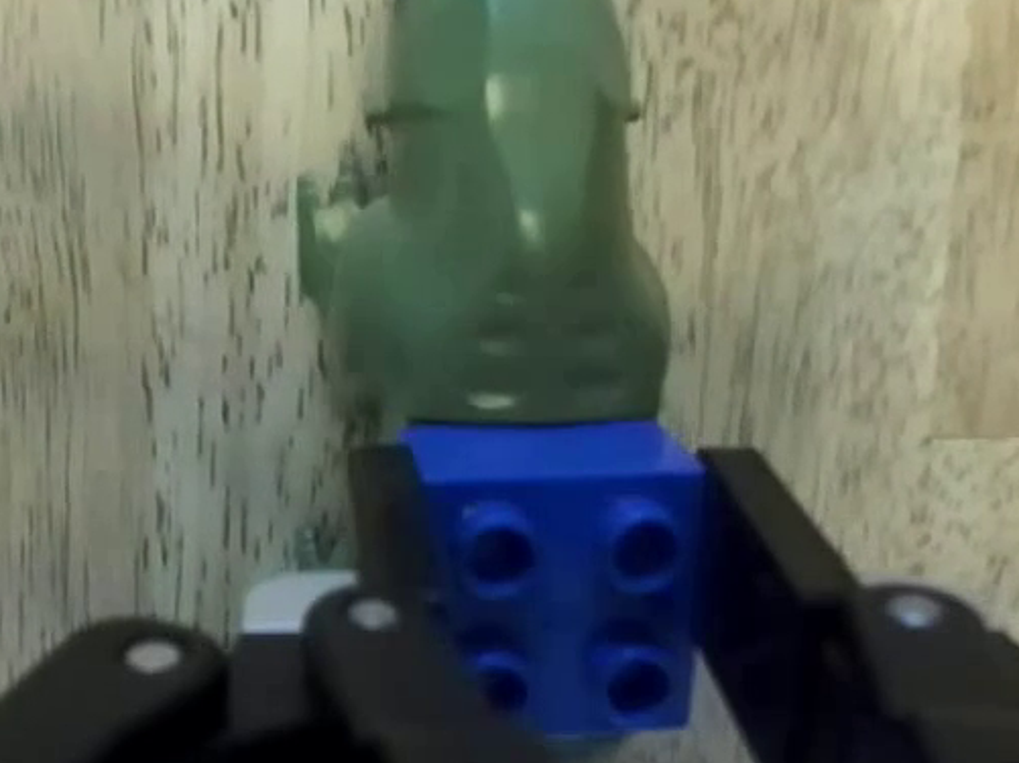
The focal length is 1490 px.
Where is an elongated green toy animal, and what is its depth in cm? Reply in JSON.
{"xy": [476, 277], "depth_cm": 18.0}
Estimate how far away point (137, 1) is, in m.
0.22
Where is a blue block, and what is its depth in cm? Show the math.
Position in the image: (568, 542)
Edge pixels: (552, 427), (558, 734)
Size in pixels = √((558 − 552)² + (734 − 427)²) = 307 px
Real size ≈ 3.4 cm
Depth = focal length × real size ÷ size in pixels = 1490 × 3.4 ÷ 307 = 16.5 cm
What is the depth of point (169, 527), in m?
0.23
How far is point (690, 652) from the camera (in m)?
0.16
